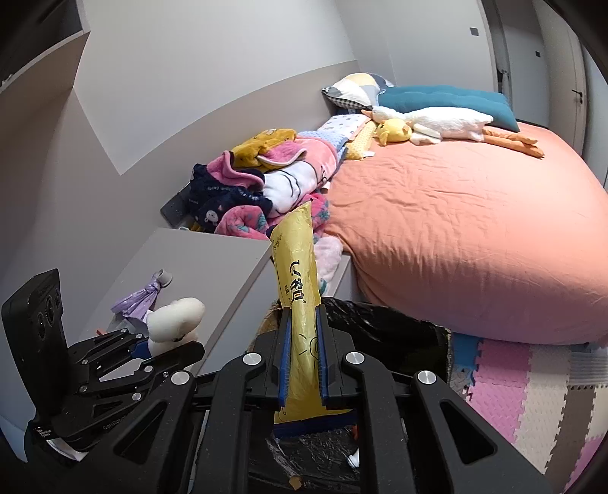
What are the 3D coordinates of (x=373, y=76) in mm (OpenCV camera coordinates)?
(556, -1448, 1412)

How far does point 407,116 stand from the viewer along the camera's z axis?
111.4cm

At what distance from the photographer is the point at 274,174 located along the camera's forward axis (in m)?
0.755

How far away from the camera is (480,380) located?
617 millimetres

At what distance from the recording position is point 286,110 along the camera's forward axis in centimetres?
109.6

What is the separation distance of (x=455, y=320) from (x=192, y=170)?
1.010 m

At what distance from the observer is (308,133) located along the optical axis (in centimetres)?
111.3

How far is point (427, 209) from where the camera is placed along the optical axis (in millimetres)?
738

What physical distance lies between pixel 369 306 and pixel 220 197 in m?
0.499

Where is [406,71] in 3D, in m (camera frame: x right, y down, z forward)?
(1.081, -1.954, 1.716)

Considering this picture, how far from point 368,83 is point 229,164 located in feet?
4.845

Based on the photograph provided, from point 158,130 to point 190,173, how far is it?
20.4cm

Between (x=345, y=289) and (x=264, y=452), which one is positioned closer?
(x=264, y=452)

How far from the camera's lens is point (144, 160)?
0.562 metres

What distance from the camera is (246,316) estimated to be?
0.371 metres

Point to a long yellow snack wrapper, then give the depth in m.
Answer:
(298,274), 0.121 m

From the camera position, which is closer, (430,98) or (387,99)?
(430,98)

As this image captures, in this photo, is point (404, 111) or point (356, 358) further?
point (404, 111)
